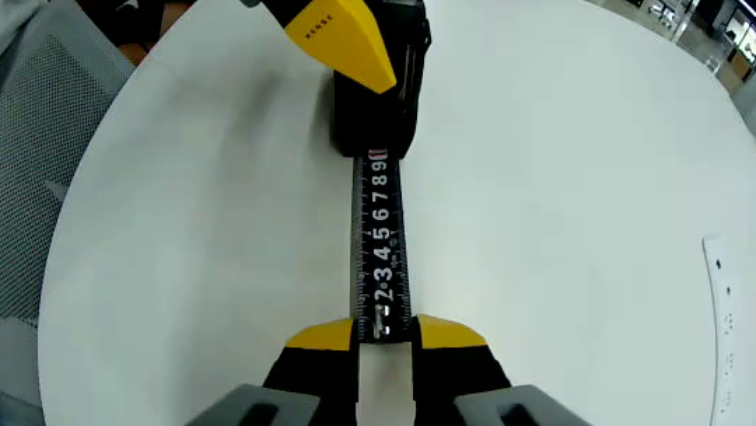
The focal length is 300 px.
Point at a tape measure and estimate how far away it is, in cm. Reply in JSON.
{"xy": [382, 314], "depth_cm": 11.3}
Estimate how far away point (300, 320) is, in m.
0.12
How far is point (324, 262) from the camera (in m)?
0.14
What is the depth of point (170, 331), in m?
0.11
